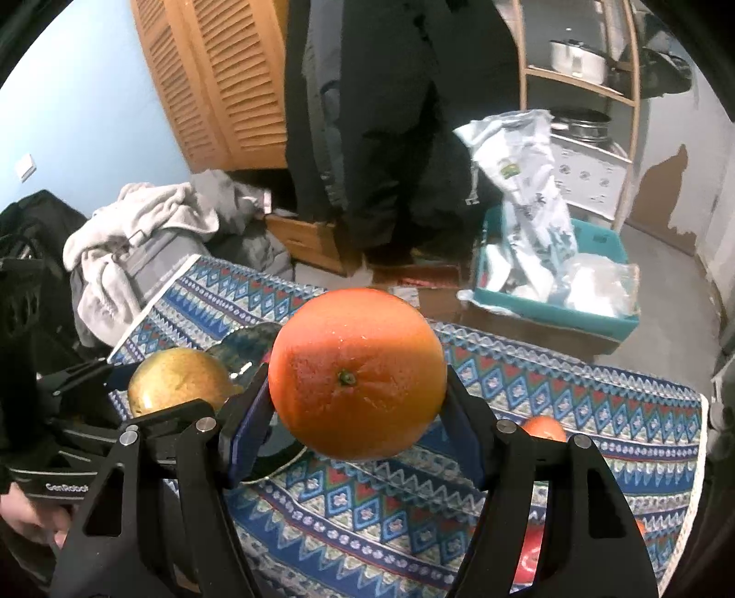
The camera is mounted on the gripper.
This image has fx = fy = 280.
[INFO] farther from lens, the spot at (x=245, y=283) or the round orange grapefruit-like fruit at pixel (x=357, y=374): the spot at (x=245, y=283)
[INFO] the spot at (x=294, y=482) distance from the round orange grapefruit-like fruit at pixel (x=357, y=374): 0.29 meters
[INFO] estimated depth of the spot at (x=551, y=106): 0.53 meters
